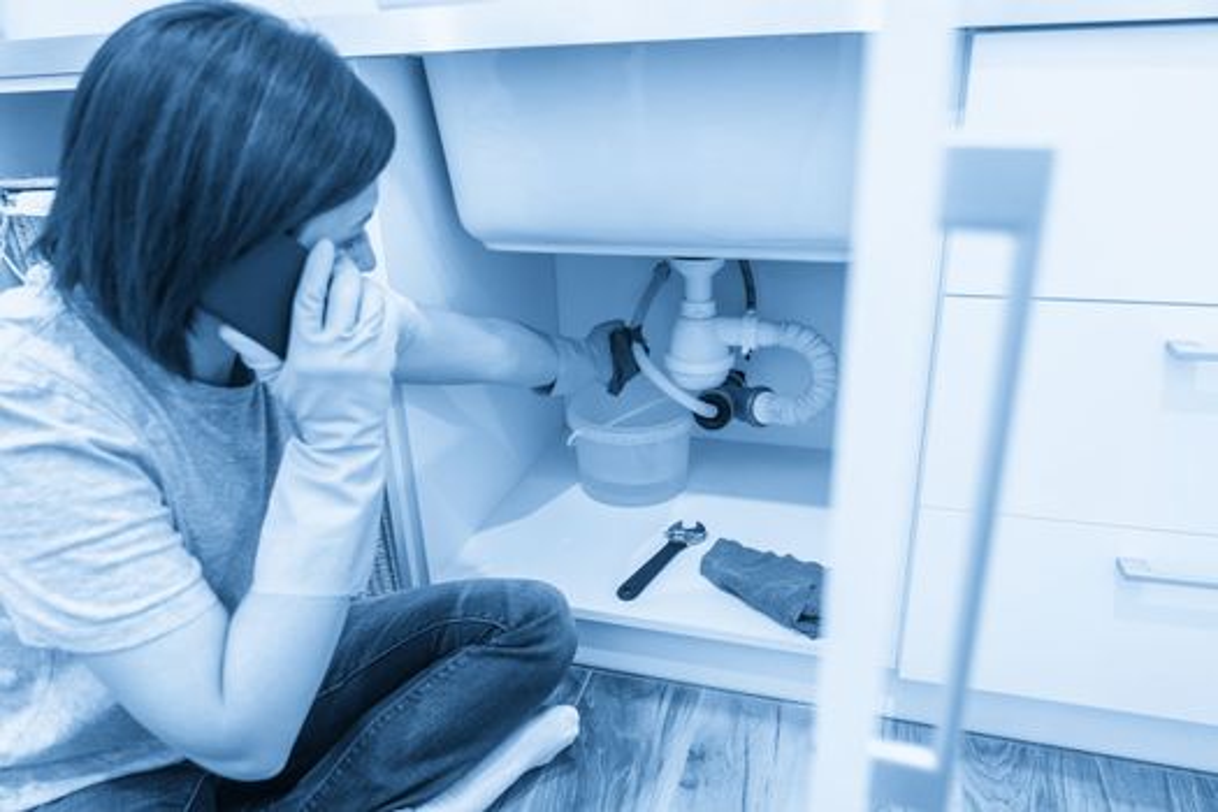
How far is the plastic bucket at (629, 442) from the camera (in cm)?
119.7
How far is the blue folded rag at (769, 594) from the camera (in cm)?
98.1
